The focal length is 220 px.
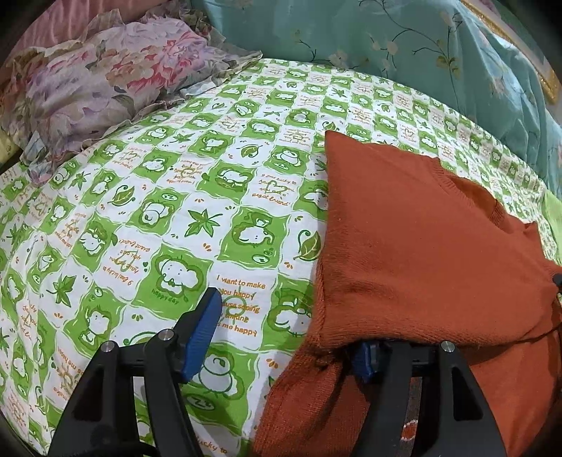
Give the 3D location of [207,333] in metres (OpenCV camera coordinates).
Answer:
(-0.031, 0.043, 0.086)

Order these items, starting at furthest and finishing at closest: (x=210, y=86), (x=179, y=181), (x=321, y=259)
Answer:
(x=210, y=86), (x=179, y=181), (x=321, y=259)

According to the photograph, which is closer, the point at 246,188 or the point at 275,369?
the point at 275,369

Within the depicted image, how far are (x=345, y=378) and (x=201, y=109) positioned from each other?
0.329m

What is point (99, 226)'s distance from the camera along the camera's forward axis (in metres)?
0.129

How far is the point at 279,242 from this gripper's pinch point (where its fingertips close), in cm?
3.3

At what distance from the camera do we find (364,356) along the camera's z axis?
6.8cm

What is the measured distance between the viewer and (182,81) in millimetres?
263

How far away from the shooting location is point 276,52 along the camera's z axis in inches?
12.66

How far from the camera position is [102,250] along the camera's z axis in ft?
0.387

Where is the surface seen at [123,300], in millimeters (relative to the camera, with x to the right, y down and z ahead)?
(-92, 38, 102)

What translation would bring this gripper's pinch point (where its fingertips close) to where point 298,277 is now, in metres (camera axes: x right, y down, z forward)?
(0.013, -0.010, -0.003)

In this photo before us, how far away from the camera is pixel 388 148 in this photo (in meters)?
0.220

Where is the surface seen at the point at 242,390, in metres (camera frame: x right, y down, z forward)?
(-0.017, 0.075, 0.086)

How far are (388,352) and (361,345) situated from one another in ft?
0.039

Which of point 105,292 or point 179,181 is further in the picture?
point 179,181

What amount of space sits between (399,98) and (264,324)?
1.379 feet

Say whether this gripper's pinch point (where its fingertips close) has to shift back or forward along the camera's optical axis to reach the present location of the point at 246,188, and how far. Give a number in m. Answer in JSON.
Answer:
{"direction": "forward", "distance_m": 0.039}

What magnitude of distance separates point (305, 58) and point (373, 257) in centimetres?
42.8

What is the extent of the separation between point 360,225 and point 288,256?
4.9cm

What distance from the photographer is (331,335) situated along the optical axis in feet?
0.261

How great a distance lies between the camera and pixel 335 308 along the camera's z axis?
0.297ft

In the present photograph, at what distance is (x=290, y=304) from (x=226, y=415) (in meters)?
0.071

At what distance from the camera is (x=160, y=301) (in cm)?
10.8

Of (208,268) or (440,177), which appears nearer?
(208,268)

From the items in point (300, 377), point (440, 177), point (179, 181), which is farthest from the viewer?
point (440, 177)

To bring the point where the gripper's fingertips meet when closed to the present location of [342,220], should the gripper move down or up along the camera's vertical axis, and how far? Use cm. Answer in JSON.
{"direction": "up", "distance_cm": 4.5}
